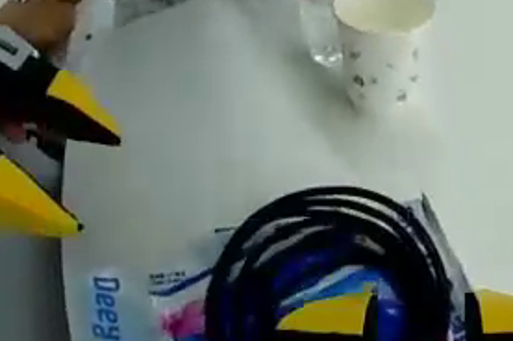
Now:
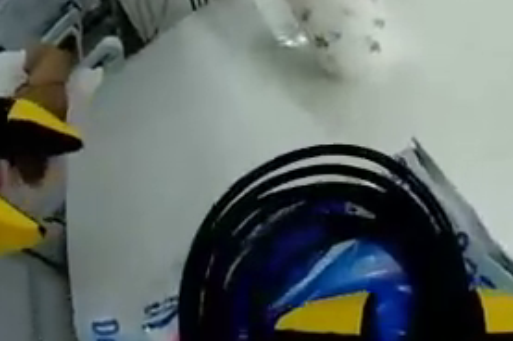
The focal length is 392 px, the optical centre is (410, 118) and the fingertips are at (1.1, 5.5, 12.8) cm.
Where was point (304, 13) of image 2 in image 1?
[353, 53]
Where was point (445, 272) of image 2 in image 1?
[434, 311]
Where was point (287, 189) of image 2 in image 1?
[314, 214]
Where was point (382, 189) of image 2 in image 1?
[392, 231]
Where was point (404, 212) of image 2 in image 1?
[411, 258]
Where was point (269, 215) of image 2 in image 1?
[289, 235]
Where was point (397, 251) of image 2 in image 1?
[397, 286]
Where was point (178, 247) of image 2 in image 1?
[193, 232]
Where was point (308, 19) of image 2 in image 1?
[354, 59]
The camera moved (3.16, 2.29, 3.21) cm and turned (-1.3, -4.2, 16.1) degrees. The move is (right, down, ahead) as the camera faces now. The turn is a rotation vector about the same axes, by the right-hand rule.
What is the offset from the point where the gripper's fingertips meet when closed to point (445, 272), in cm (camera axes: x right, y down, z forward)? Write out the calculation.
Same point in image 1: (434, 311)
Lens distortion: too large to triangulate
Depth ~ 12.3 cm
Right of the camera ~ 1.2 cm
Down from the camera ~ 5.1 cm
From the fingertips = (right, down, depth) - fingertips = (1.2, 5.1, 12.3) - (1.1, 5.5, 12.8) = (0.1, -0.4, -0.5) cm
Between the fingers? yes
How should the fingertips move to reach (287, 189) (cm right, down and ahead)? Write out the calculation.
Same point in image 1: (314, 214)
Lens distortion: small
With the camera's turn undone = (314, 214) rotated by (1.3, 4.2, -16.1) degrees = (372, 222)
Disparity in x = 372 - 287 = 85 px
Pixels from centre = 372 - 410 = -38 px
Depth = (focal length * move right - pixels from centre * move ahead) / disparity = (392 * 3.16 - (-38) * 3.21) / 85 = (1238.72 - (-121.98)) / 85 = 1360.7 / 85 = 16.0 cm
Right of the camera ~ -5.2 cm
Down from the camera ~ 3.1 cm
From the fingertips = (right, down, depth) - fingertips = (-5.2, 3.1, 16.0) - (1.1, 5.5, 12.8) = (-6.3, -2.4, 3.2) cm
Between the fingers? no
